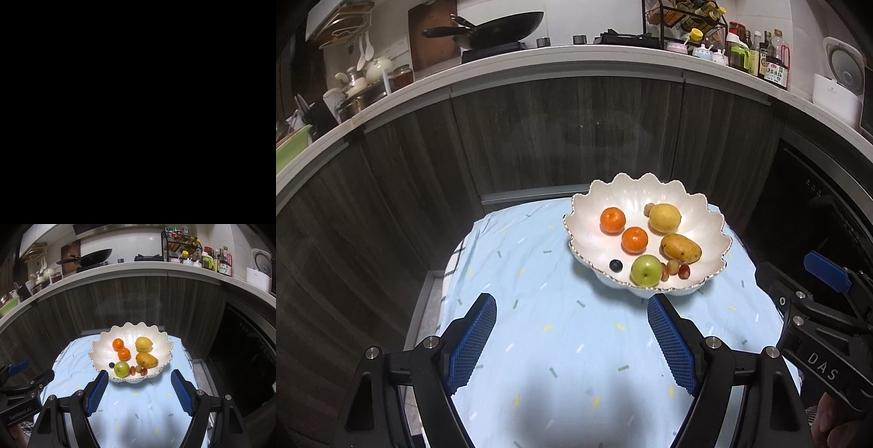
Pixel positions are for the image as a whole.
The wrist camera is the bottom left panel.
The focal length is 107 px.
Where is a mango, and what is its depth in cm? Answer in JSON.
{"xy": [146, 360], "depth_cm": 33.4}
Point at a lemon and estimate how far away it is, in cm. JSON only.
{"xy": [144, 344], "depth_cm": 37.9}
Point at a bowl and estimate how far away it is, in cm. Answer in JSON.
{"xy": [106, 344], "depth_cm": 41.8}
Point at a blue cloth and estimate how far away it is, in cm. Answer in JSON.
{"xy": [138, 404], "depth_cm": 25.5}
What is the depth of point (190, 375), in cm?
30.3
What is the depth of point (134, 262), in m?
0.399
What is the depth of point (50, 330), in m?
0.654
